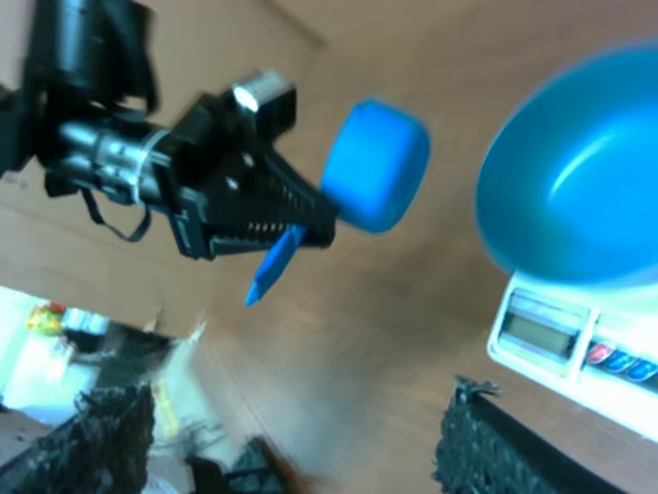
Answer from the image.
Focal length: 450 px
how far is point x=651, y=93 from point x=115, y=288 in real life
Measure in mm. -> Approximately 1009 mm.
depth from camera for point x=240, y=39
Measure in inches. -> Approximately 38.2 in.
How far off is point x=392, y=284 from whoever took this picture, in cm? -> Approximately 55.6 cm.
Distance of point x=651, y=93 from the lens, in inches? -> Approximately 12.4 in.
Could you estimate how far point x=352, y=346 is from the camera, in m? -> Approximately 0.568 m.
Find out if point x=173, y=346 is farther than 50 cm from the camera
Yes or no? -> Yes.
